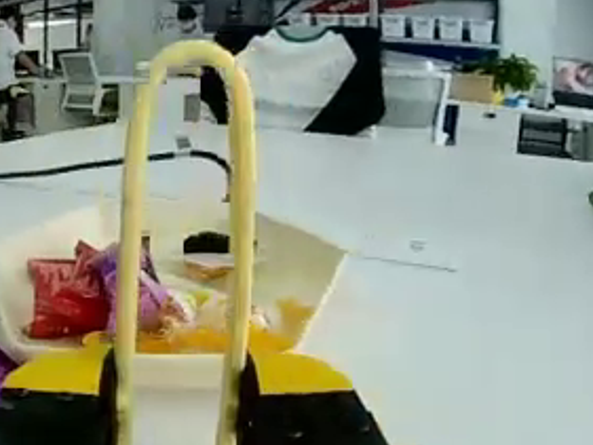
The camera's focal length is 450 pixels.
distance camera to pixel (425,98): 85.4 inches
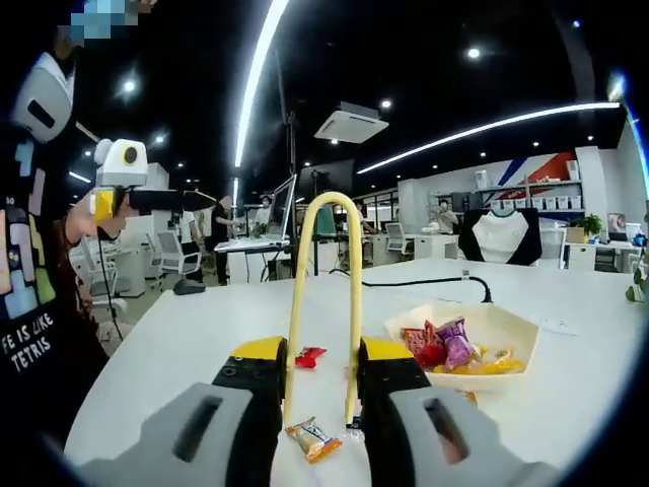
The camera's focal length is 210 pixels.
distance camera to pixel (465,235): 36.0 inches
